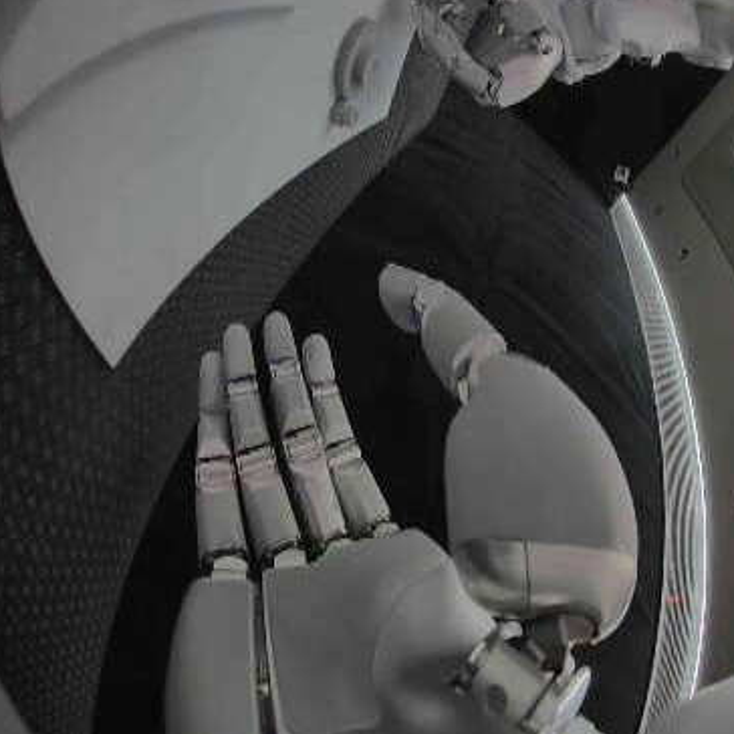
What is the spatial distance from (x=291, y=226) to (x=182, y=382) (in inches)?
6.43

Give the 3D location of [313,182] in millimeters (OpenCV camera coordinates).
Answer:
(-60, -157, 263)

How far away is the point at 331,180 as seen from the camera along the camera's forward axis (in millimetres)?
301

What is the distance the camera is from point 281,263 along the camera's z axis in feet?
0.945

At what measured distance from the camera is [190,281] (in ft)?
0.538

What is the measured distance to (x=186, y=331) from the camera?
0.594 feet

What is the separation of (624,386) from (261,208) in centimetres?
146.4

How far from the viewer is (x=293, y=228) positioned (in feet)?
0.903

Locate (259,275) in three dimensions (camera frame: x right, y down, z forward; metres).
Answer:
(-0.108, -0.073, 0.254)

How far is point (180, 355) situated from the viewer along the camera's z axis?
185mm

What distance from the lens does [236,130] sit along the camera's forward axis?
0.412 ft

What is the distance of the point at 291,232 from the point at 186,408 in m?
0.176

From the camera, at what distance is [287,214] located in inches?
9.81

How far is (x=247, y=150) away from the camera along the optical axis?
143mm

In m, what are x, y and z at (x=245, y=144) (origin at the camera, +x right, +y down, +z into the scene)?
(-0.078, -0.109, 0.138)
